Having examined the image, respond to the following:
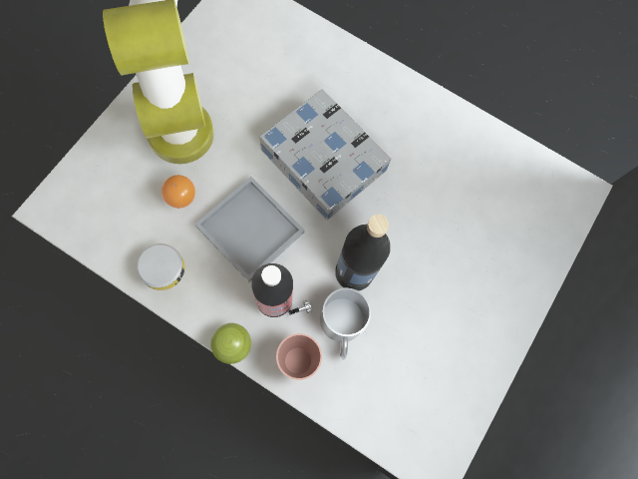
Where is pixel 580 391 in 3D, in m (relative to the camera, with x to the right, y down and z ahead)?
(0.364, 0.211, 0.767)

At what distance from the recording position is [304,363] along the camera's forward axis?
102.5 centimetres

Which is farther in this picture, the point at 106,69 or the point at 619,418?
the point at 106,69

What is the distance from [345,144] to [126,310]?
102.0 centimetres

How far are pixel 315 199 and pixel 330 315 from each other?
0.227m

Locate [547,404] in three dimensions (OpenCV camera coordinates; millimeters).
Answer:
(348, 251, 840)

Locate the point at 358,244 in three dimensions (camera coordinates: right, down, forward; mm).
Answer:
(62, 9, 868)

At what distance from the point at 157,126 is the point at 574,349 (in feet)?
2.637

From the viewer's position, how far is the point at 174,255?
1.039m

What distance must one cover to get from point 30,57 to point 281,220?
144.9 cm

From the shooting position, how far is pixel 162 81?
935 millimetres

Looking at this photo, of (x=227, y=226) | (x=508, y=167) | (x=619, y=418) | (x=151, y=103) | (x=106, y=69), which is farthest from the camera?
(x=106, y=69)

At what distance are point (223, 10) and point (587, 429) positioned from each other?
108.4 cm

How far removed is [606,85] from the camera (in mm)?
2092

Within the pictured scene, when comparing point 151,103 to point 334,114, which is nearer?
point 151,103

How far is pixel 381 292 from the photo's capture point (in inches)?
42.37

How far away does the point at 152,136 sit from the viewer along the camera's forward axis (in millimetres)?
1032

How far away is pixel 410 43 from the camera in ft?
6.882

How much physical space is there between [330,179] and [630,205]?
0.553 meters

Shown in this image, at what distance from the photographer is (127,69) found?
886mm

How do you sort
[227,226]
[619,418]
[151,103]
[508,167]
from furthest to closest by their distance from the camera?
[508,167] > [227,226] > [151,103] > [619,418]

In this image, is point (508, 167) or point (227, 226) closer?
point (227, 226)

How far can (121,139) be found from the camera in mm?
1139
